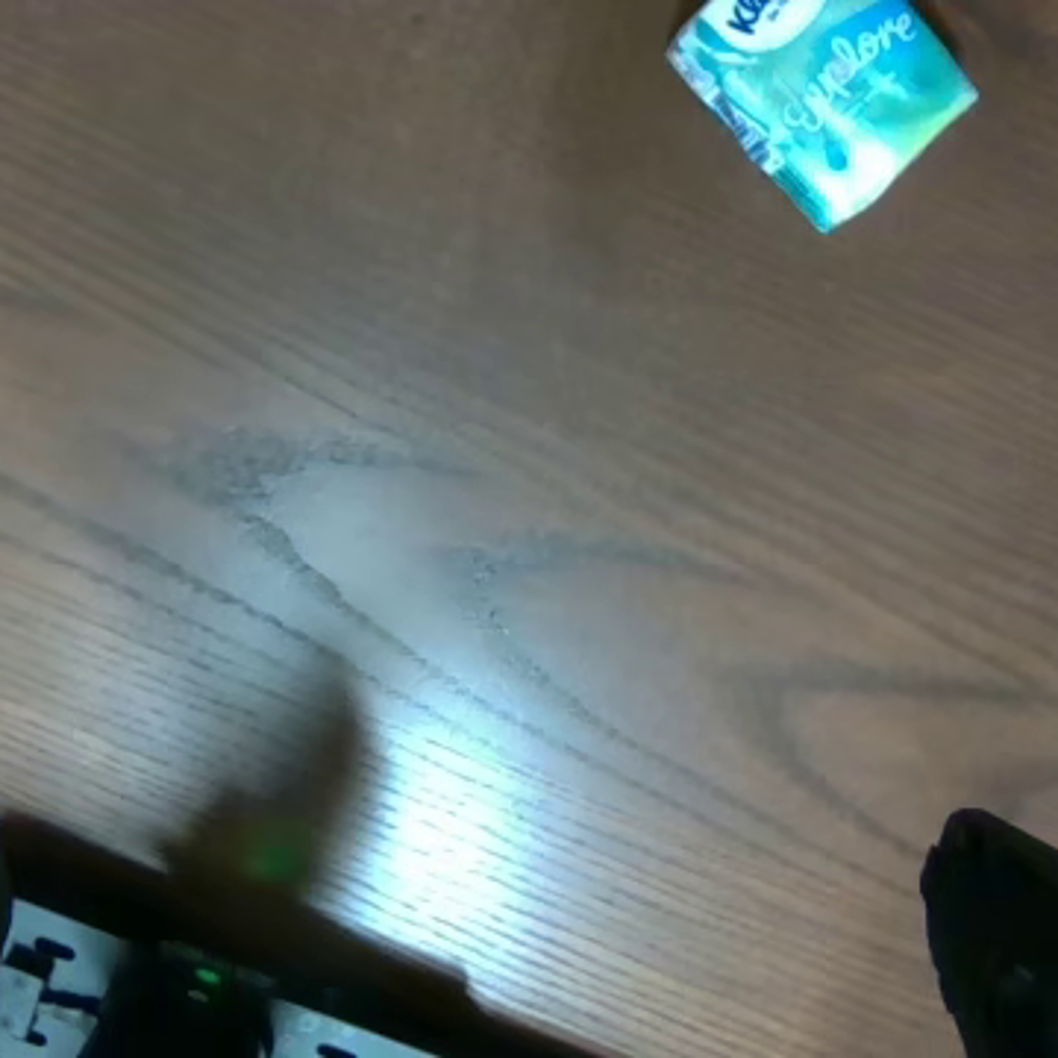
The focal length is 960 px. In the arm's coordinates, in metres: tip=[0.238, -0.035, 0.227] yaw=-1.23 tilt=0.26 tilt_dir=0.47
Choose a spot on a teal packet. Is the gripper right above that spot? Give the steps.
Teal packet: at (833, 83)
Where the gripper would land: (474, 490)
Error right in the image ≈ 0.099 m
Error up in the image ≈ 0.125 m
Image right, in the arm's axes = (cos(yaw), sin(yaw)) = (cos(-1.23), sin(-1.23)) = (0.334, -0.942)
Image up, in the arm's axes = (-sin(yaw), cos(yaw)) = (0.942, 0.334)
Move = error right × image right + error up × image up = 0.099 × (0.334, -0.942) + 0.125 × (0.942, 0.334) = (0.151, -0.052) m
Target = tip + move = (0.238, -0.035) + (0.151, -0.052) = (0.389, -0.087) m
Length of the move = √(0.151² + (-0.052)²) = 0.160 m
Lined up (within 0.02 m)? 0.160 ≥ 0.02, so no
